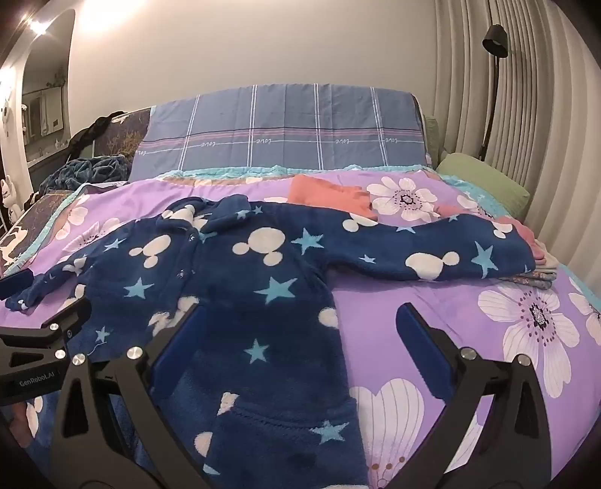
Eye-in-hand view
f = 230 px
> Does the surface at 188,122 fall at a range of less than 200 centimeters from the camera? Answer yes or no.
yes
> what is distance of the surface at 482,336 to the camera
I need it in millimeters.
195 millimeters from the camera.
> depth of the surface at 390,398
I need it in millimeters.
It's about 167 millimeters away.
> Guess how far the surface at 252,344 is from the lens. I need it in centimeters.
About 21.5 centimeters.
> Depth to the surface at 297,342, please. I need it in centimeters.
The camera is 21.6 centimeters from the surface at 297,342.
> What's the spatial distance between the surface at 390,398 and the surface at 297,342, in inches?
approx 4.3 inches
